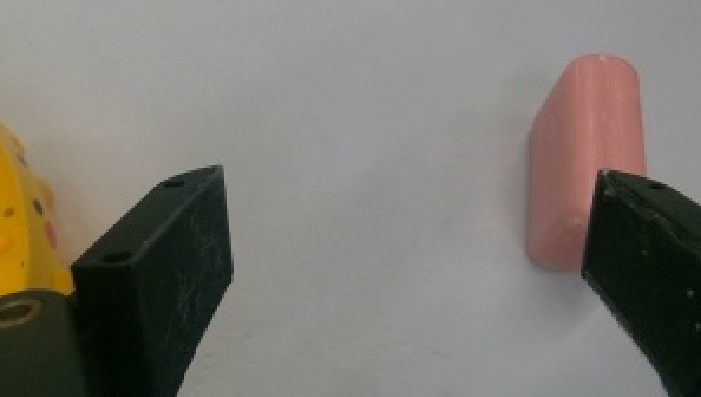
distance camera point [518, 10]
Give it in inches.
about 10.8 inches

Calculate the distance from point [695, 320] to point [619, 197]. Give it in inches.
about 1.1 inches

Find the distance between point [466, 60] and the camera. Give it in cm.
about 26.1 centimetres

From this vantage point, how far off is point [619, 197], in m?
about 0.093 metres

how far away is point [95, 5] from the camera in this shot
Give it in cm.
about 27.4 centimetres

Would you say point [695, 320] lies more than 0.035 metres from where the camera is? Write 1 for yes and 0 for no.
1

